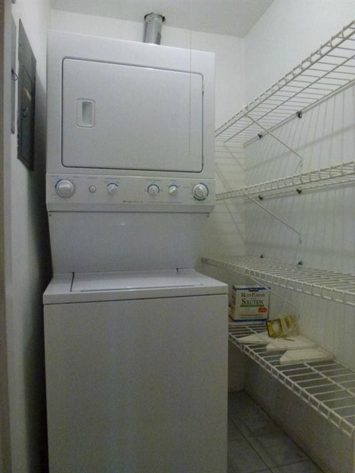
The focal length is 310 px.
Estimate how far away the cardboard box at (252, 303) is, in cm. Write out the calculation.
Opposite edges: (229, 303), (269, 303)
Real size ≈ 23.7 cm
Apparent size = 269 - 229 = 40 px
Depth = focal length × real size / apparent size = 310 × 23.7 / 40 = 183.7 cm
